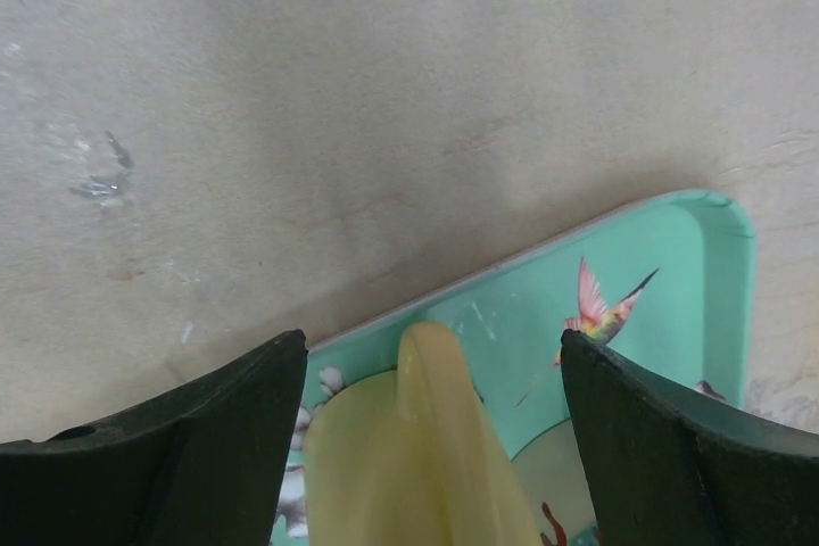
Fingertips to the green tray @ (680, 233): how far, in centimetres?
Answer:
12.1 centimetres
